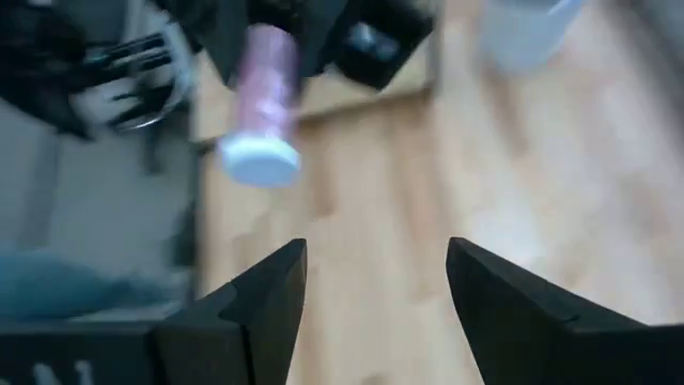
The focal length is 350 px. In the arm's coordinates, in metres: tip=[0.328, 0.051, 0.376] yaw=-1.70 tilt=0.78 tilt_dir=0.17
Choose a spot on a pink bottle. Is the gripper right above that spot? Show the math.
Pink bottle: pixel (263, 102)
Where the gripper would land: (438, 314)
Offset right in the image ~ -0.040 m
Offset up in the image ~ 0.056 m
Image right, in the arm's axes = (cos(yaw), sin(yaw)) = (cos(-1.70), sin(-1.70)) = (-0.129, -0.992)
Image up, in the arm's axes = (-sin(yaw), cos(yaw)) = (0.992, -0.129)
Move = offset right * image right + offset up * image up = -0.040 * (-0.129, -0.992) + 0.056 * (0.992, -0.129) = (0.061, 0.032) m
New position = tip + move = (0.328, 0.051) + (0.061, 0.032) = (0.389, 0.083) m
Length of the move = sqrt(0.061**2 + 0.032**2) = 0.069 m
Lined up (within 0.02 m)? 0.069 >= 0.02, so no
